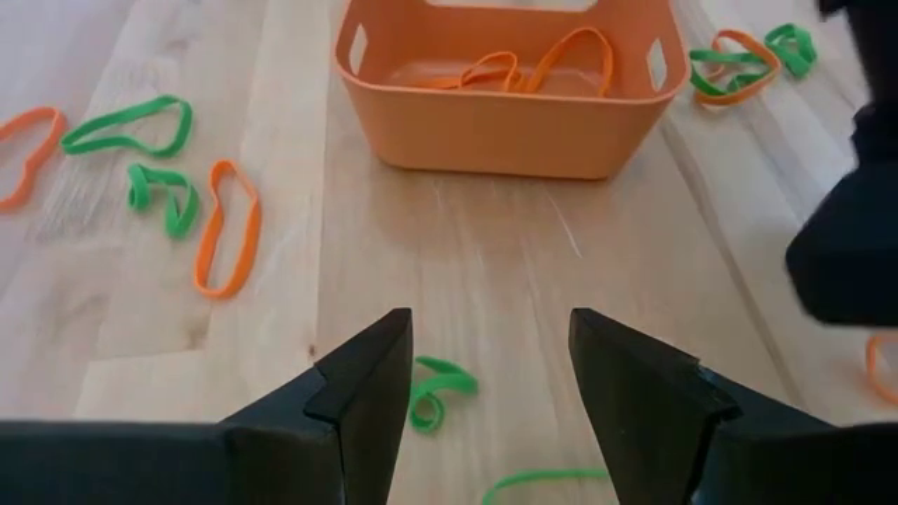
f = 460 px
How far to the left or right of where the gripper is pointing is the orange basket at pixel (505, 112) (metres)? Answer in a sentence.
The left/right displacement of the orange basket at pixel (505, 112) relative to the tool tip is 0.012 m to the right.
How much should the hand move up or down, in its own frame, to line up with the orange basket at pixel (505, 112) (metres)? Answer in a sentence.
To line the gripper up with the orange basket at pixel (505, 112) in its own frame, it must move 0.047 m up.
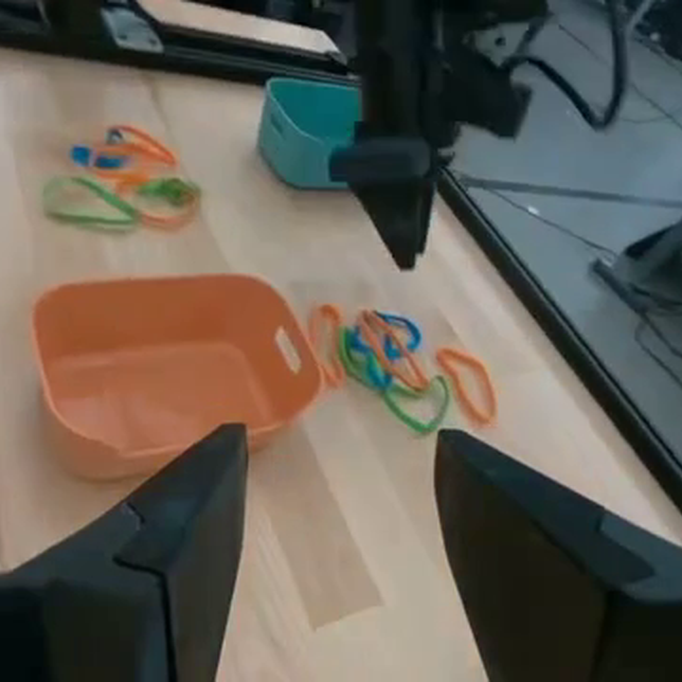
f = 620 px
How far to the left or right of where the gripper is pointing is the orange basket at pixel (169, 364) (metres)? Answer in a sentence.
The left/right displacement of the orange basket at pixel (169, 364) relative to the tool tip is 0.088 m to the left.
